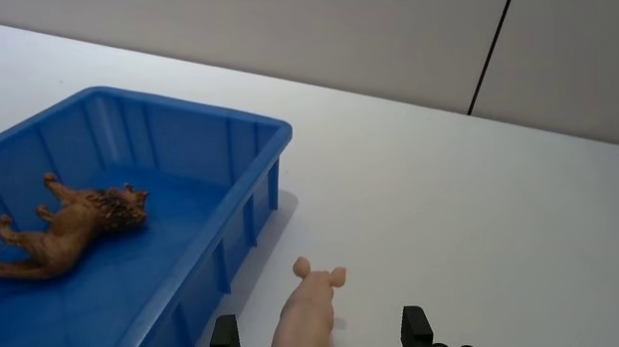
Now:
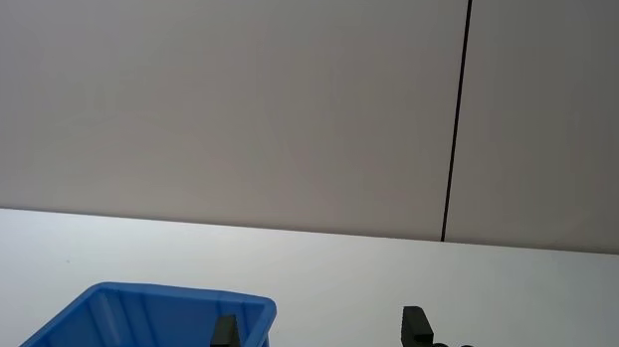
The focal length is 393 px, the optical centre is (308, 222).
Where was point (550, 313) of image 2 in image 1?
[572, 194]
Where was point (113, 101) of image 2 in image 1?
out of view
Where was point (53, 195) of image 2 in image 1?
[43, 12]
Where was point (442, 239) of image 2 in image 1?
[469, 112]
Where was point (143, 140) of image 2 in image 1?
out of view
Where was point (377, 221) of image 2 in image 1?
[403, 85]
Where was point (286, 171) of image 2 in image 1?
[311, 11]
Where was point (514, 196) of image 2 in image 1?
[561, 72]
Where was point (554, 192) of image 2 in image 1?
[609, 72]
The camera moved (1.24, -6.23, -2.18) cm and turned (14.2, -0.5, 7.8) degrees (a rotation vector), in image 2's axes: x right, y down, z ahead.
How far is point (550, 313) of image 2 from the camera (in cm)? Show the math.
Same point in image 1: (572, 194)
Lens distortion: small
With the camera's turn undone = (572, 194) rotated by (-14.2, 0.5, -7.8) degrees = (578, 255)
Parallax in y = 255 − 313 = -58 px
Pixels from centre = 255 − 222 = 33 px
Depth = (focal length × move down − pixels from centre × move ahead) / parallax = (393 × (-6.23) − 33 × (-2.18)) / (-58) = (-2448.39 − (-71.94)) / (-58) = -2376.45 / (-58) = 41.0 cm
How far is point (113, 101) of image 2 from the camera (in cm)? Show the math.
Same point in image 1: out of view, so can't triangulate
Estimated depth ≈ 56.8 cm
